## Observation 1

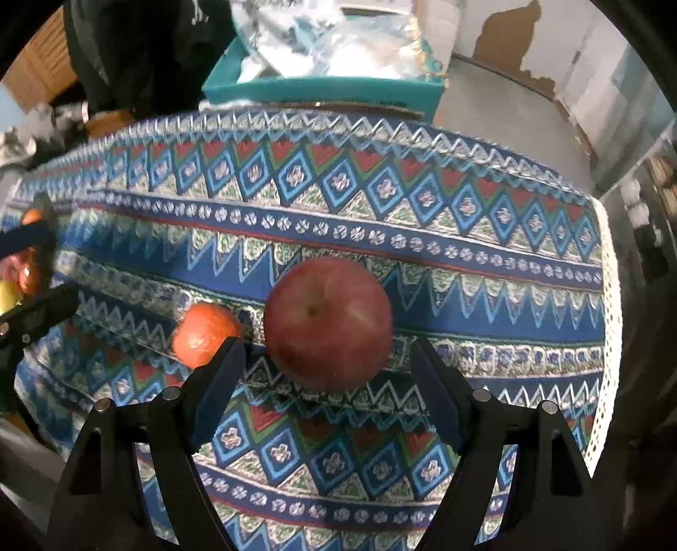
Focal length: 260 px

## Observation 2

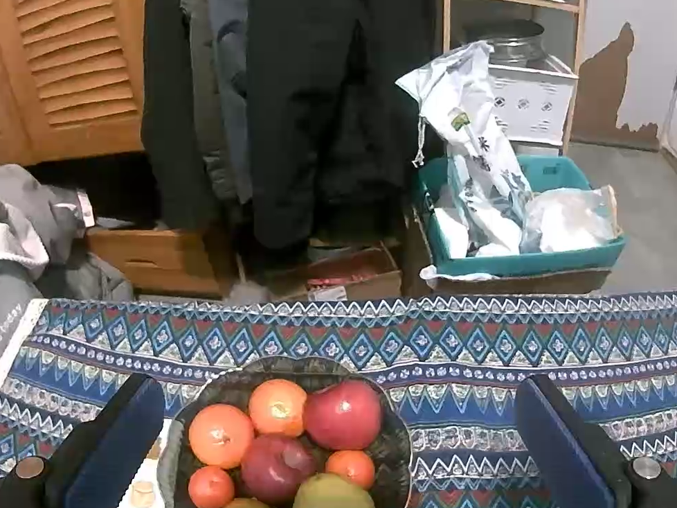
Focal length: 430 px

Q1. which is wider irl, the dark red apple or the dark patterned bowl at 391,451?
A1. The dark patterned bowl.

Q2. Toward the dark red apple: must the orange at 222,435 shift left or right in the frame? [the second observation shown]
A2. Right.

